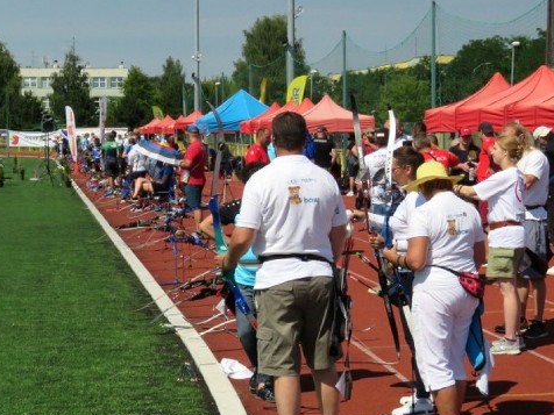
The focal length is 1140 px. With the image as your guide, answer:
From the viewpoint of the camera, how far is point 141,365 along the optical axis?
936 centimetres

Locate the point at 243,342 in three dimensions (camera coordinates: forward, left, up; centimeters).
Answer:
(835, 24, -99)

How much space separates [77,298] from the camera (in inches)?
527

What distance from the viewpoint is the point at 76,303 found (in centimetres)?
1292

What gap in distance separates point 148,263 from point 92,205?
1521 centimetres

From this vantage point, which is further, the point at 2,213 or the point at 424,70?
the point at 424,70

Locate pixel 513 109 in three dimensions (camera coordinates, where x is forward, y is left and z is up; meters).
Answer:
(18.63, -3.89, 1.61)

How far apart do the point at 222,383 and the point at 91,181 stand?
37.6 metres

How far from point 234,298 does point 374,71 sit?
29.9 metres

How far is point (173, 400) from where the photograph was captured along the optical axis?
26.5ft

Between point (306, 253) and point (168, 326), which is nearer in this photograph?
point (306, 253)

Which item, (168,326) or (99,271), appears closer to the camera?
(168,326)

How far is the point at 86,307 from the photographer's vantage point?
12.6m

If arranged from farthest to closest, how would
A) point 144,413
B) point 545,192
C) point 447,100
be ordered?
point 447,100 → point 545,192 → point 144,413

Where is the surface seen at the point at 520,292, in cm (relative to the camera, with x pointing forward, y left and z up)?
(1009, -217, -76)

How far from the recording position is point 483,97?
22517 millimetres

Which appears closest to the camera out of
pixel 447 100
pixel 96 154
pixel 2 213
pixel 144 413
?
pixel 144 413

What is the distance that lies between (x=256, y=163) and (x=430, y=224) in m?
2.30

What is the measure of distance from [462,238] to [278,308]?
1263mm

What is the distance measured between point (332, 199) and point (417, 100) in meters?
37.9

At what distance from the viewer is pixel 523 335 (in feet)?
33.8

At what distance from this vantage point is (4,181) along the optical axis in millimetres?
44942

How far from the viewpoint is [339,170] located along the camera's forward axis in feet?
114
